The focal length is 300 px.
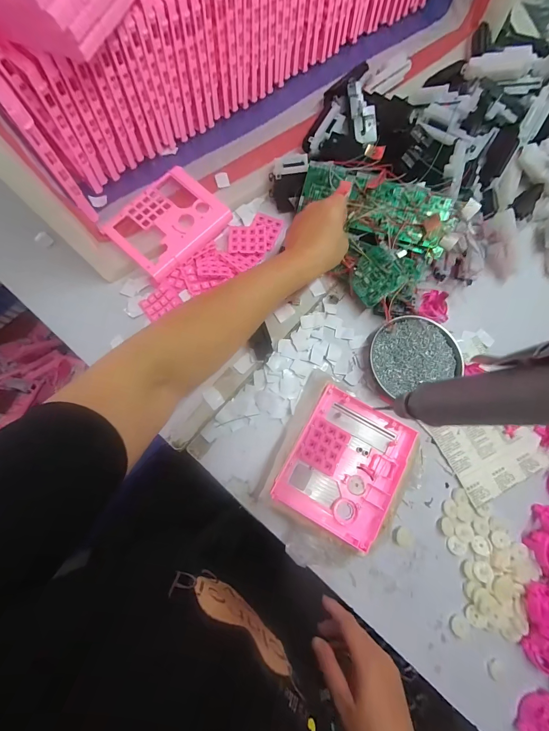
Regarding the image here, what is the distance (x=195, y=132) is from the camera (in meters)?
0.521

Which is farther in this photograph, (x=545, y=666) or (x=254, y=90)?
(x=254, y=90)

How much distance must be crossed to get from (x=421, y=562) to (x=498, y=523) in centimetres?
11.9

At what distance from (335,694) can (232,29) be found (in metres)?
0.835

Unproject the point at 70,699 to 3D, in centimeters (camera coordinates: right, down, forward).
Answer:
(-18.9, 30.9, 27.7)

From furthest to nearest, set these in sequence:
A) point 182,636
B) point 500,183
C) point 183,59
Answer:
1. point 500,183
2. point 183,59
3. point 182,636

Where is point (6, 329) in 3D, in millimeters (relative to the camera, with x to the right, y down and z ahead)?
(-962, -130, 1073)

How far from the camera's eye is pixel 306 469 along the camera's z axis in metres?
0.386

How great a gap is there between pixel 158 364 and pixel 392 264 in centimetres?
35.9

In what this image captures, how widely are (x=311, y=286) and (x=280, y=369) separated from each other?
5.71 inches

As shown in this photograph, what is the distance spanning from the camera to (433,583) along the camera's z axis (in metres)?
0.391

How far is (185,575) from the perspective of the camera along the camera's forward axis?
0.841 ft

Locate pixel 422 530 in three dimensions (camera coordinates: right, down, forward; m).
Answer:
(0.201, 0.224, 0.406)

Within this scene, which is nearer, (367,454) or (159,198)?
(367,454)

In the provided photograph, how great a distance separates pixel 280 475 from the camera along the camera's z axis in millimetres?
377

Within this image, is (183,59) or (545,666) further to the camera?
(183,59)

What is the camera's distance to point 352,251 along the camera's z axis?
459 millimetres

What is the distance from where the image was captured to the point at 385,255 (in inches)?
17.35

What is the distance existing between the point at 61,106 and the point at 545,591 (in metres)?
0.864

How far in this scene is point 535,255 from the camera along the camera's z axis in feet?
1.642

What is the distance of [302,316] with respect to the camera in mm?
464

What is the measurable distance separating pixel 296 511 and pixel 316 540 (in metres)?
0.043

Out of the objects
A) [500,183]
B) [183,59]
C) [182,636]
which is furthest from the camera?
[500,183]
